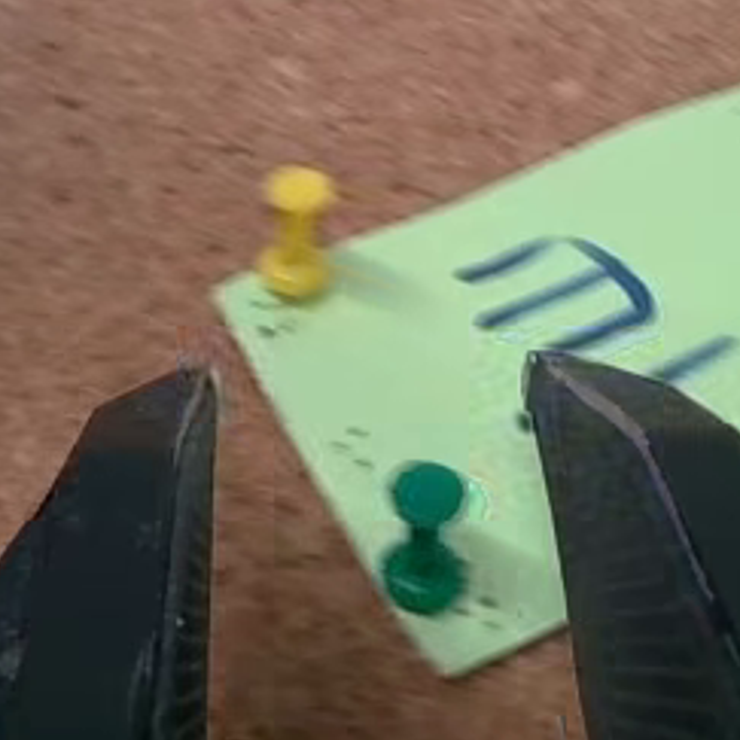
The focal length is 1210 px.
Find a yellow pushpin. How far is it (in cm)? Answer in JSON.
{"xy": [290, 269], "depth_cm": 13.2}
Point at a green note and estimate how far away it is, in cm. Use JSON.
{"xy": [723, 248], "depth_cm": 13.5}
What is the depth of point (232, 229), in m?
0.142
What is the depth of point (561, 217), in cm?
14.0
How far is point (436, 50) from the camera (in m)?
0.161
